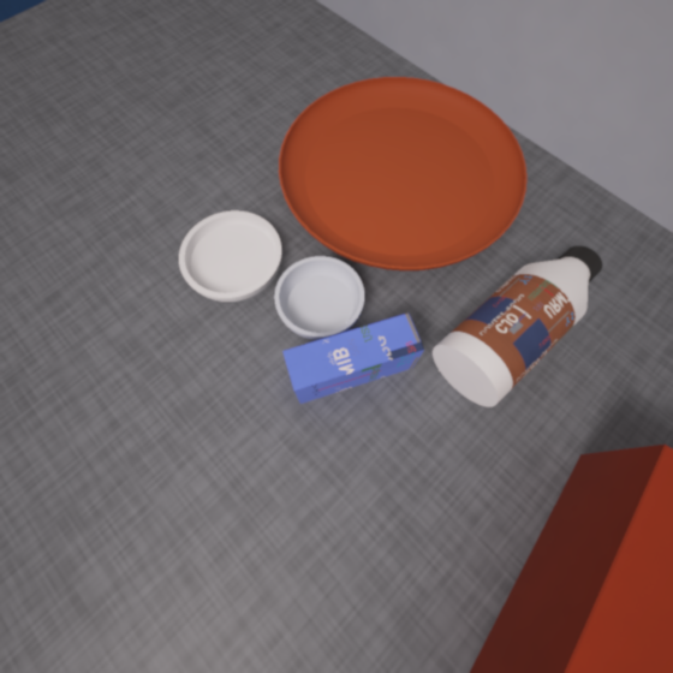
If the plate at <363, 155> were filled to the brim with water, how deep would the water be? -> around 1.7cm
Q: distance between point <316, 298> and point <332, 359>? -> around 7.9cm
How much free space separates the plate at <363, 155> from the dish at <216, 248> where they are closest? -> around 2.1cm
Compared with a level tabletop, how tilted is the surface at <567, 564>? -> around 90°
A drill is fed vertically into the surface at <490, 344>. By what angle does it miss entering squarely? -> around 6°
